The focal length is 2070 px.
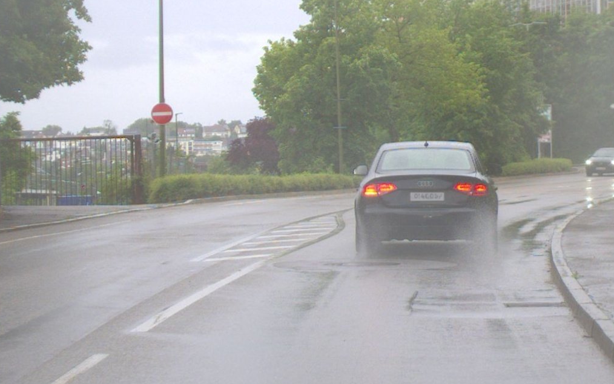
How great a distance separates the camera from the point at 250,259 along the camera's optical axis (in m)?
24.5

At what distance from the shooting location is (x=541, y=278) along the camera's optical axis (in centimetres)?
2086

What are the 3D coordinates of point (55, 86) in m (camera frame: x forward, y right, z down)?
(35.50, -4.30, -1.79)

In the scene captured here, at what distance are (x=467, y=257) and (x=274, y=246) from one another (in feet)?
13.1

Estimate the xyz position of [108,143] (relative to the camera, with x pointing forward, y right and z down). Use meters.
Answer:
(56.28, -5.37, -1.31)

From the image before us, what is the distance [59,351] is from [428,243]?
1111 cm

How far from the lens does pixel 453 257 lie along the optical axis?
957 inches

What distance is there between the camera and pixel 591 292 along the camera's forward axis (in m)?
17.6

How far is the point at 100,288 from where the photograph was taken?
19.8 meters

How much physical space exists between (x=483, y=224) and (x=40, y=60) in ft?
43.8

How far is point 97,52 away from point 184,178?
17.9 metres

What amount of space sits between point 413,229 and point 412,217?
0.18m

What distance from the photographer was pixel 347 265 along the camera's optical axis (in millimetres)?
22648

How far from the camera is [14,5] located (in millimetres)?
36074

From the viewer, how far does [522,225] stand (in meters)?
25.0

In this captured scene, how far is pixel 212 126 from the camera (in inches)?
2231

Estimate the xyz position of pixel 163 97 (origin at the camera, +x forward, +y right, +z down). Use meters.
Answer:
(56.32, -3.91, -2.55)
